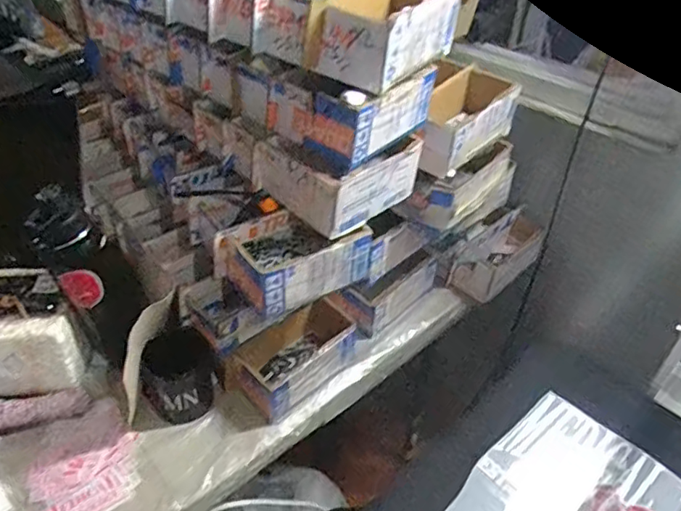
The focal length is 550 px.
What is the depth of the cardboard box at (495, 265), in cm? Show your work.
Edges: (457, 292), (536, 222)
Physical size ≈ 17.2 cm
Apparent size = √((536 − 457)² + (292 − 222)²) = 106 px
Depth = focal length × physical size ÷ apparent size = 550 × 17.2 ÷ 106 = 89.2 cm
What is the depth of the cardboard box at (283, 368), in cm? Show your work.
Edges: (245, 396), (345, 314)
Physical size ≈ 17.4 cm
Apparent size = √((345 − 245)² + (396 − 314)²) = 129 px
Depth = focal length × physical size ÷ apparent size = 550 × 17.4 ÷ 129 = 74.2 cm
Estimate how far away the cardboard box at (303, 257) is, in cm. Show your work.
Edges: (235, 286), (370, 228)
Physical size ≈ 17.7 cm
Apparent size = √((370 − 235)² + (286 − 228)²) = 147 px
Depth = focal length × physical size ÷ apparent size = 550 × 17.7 ÷ 147 = 66.2 cm
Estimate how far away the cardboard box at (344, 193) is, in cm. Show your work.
Edges: (254, 175), (417, 174)
Physical size ≈ 20.2 cm
Apparent size = √((417 − 254)² + (175 − 174)²) = 163 px
Depth = focal length × physical size ÷ apparent size = 550 × 20.2 ÷ 163 = 68.2 cm
